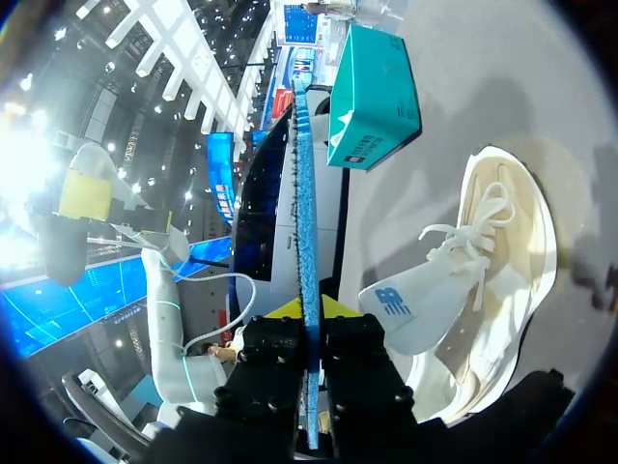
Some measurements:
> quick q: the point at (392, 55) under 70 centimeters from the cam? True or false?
True.
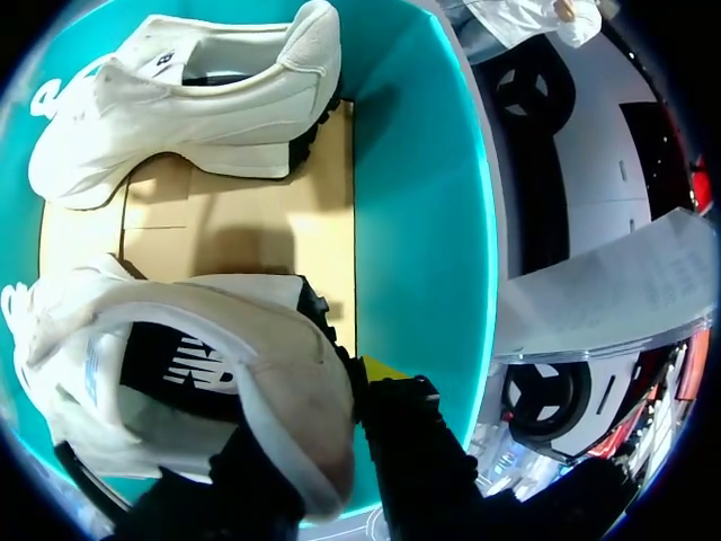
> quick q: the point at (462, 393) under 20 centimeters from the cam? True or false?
True.
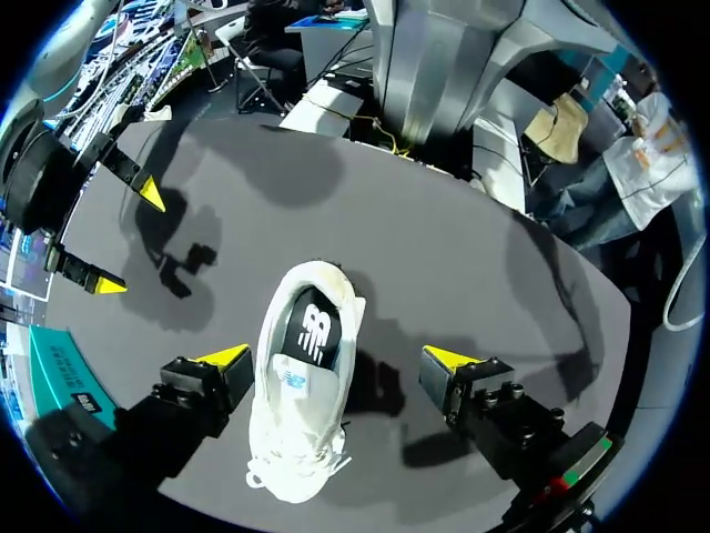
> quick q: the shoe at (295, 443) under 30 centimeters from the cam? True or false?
True.
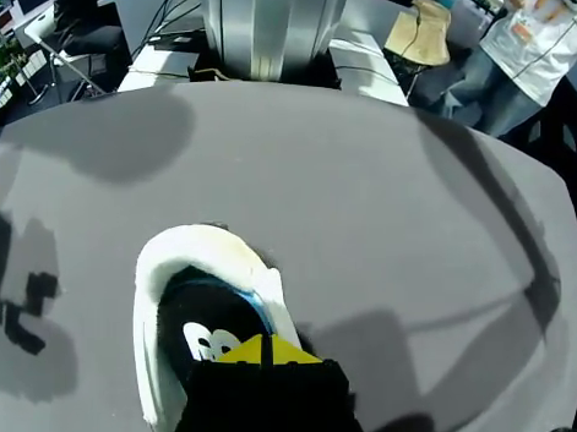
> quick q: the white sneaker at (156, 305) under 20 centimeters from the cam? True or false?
True.
